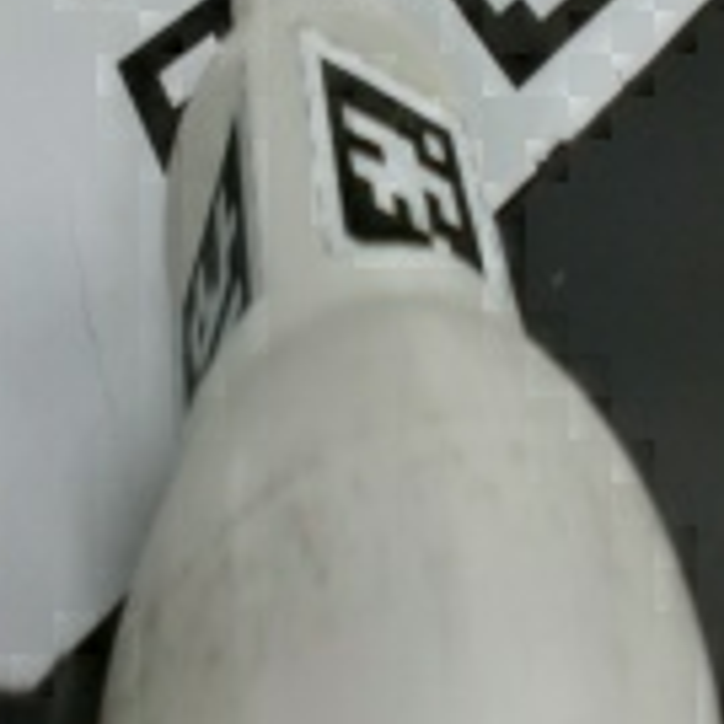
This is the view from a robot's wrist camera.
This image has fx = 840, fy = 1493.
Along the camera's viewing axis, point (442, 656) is 7 cm out.
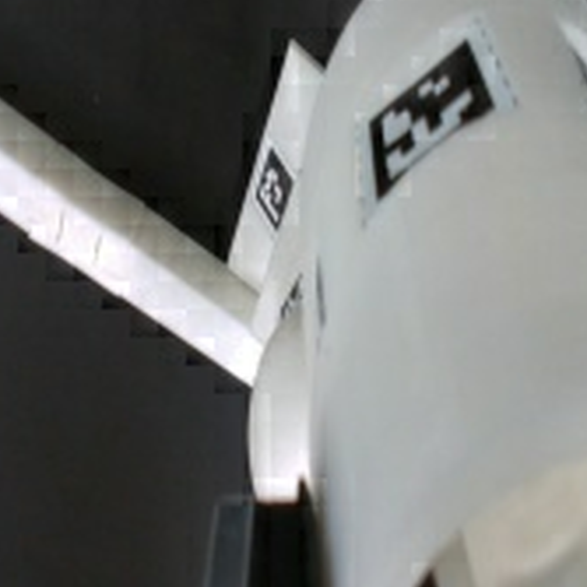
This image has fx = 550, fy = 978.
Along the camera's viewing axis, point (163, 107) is 32 cm out.
